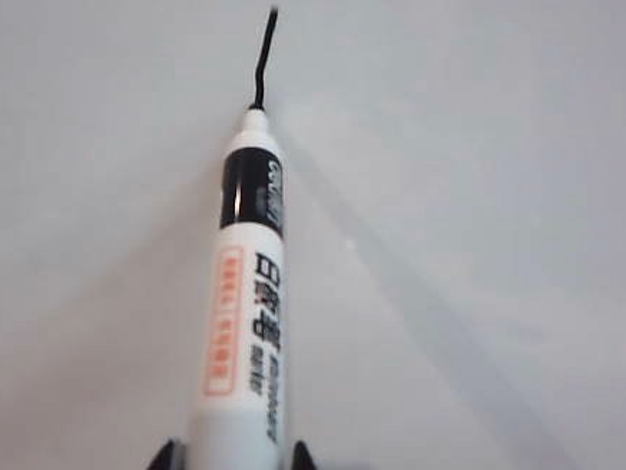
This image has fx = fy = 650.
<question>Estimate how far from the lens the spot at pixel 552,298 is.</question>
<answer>Around 16.9 cm.</answer>
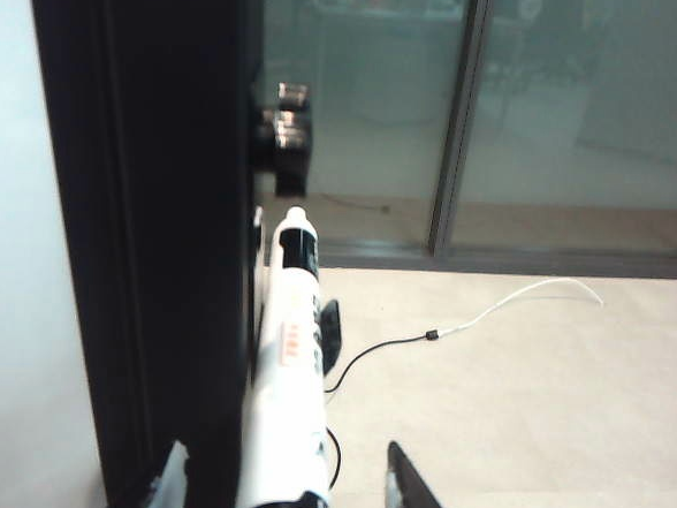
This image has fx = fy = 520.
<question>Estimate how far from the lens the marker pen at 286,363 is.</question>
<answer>Around 10.9 cm.</answer>
